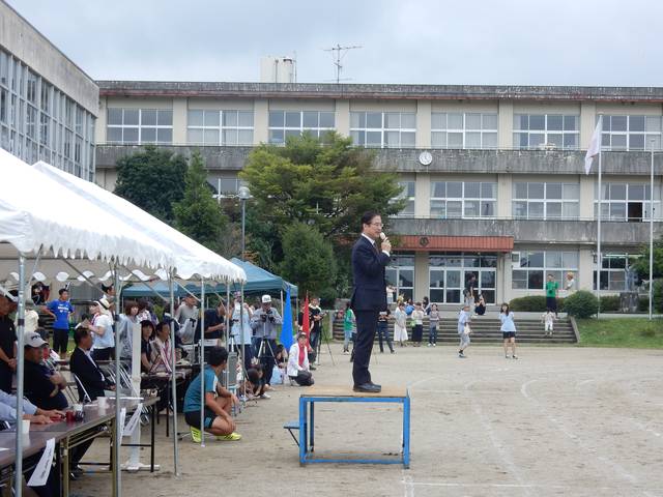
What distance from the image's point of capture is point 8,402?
9578 millimetres

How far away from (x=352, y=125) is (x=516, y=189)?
10.5 m

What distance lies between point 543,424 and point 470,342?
30.4 meters

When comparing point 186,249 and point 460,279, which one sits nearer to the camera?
point 186,249

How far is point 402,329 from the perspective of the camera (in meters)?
43.8

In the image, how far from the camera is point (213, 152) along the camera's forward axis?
2442 inches

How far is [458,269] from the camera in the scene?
63375 mm

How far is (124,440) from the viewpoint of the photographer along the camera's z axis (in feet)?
41.7

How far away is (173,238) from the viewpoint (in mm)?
12930

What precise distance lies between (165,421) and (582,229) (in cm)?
4800

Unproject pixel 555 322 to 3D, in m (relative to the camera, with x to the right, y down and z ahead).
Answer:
(10.57, 3.49, 49.81)

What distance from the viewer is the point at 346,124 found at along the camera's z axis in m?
63.0

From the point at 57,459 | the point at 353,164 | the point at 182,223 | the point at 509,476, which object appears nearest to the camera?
the point at 57,459

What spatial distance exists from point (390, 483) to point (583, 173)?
5297cm

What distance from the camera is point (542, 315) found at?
53688 mm

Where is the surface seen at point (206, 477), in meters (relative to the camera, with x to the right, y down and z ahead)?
(-1.34, 2.47, 11.38)

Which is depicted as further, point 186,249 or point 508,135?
point 508,135

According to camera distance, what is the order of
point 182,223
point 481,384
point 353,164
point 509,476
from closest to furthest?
1. point 509,476
2. point 481,384
3. point 182,223
4. point 353,164

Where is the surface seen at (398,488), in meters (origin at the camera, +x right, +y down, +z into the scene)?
(0.68, 2.45, 10.77)

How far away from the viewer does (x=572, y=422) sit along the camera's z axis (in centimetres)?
1672

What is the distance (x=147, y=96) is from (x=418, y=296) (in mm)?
20050

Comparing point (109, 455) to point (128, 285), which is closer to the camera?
point (109, 455)

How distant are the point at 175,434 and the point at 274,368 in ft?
40.8
